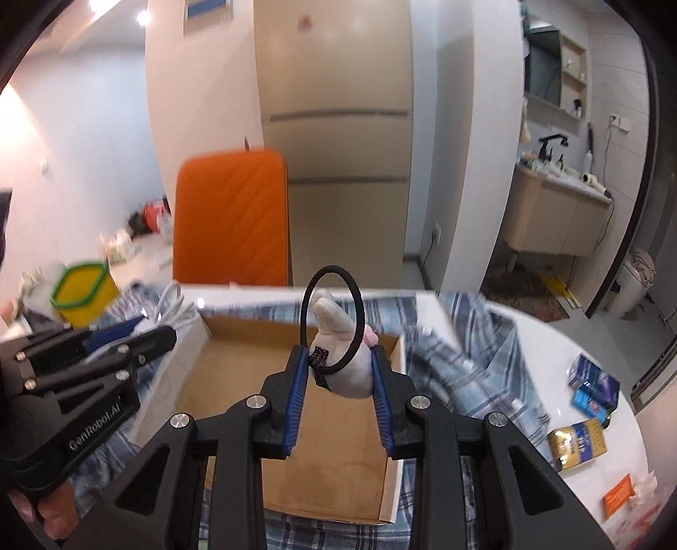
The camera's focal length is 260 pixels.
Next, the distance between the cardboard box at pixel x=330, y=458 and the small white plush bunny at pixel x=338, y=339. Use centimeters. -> ~15.5 centimeters
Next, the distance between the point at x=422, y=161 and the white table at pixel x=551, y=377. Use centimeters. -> ~133.3 centimeters
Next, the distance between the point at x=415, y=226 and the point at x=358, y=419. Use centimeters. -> ~147.8 centimeters
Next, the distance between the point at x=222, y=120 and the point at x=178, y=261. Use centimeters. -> ~100.2 centimeters
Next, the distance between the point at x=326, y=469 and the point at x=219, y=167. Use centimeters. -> ~57.9 centimeters
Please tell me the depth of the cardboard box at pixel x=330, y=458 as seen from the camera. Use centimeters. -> It's about 19.8 centimeters away.
